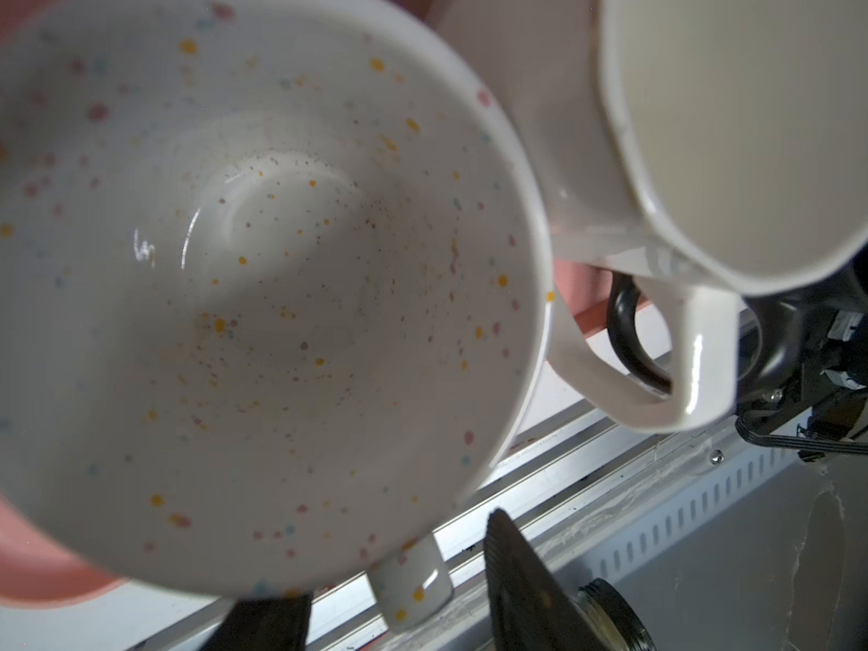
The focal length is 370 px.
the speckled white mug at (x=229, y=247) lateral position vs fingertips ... 0.058 meters to the left
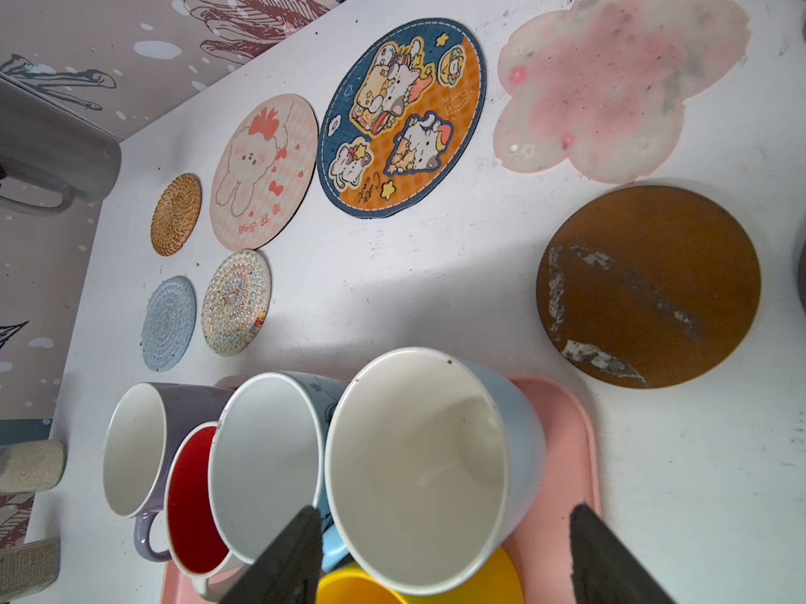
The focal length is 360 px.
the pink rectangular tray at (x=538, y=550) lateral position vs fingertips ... 0.053 meters to the right
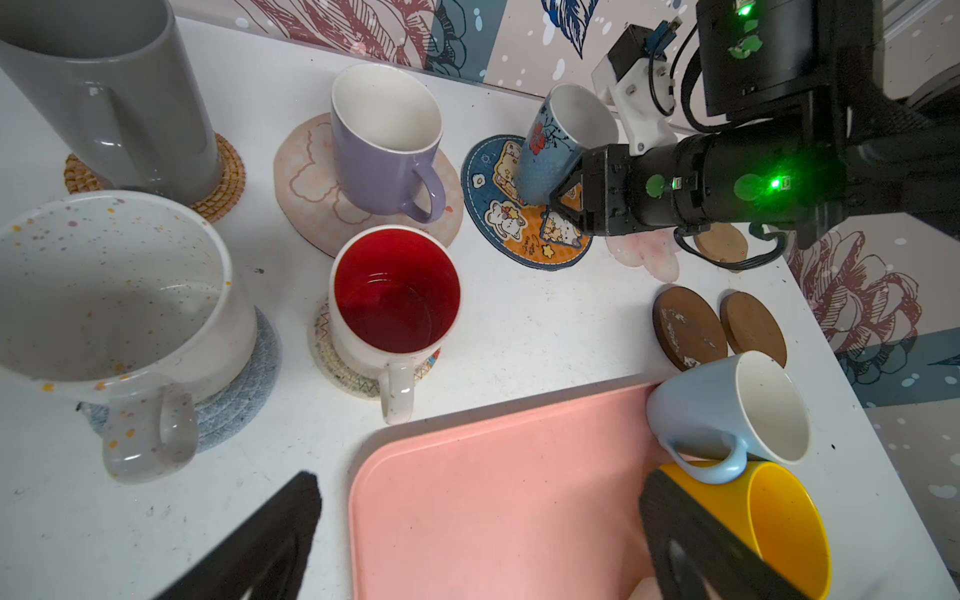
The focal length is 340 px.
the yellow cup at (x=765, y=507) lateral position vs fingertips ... 0.235 meters to the right
